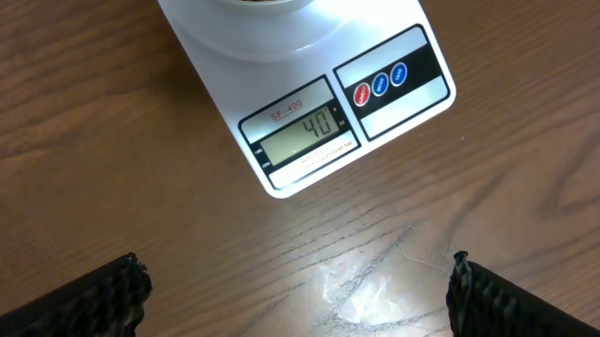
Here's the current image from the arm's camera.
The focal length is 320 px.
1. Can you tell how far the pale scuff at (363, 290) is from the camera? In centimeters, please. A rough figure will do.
About 25 cm.
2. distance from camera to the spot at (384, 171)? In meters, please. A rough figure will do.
About 0.24 m.
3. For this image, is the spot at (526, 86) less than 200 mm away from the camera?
Nope.
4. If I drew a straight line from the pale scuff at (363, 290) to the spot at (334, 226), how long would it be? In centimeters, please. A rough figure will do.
About 5 cm.
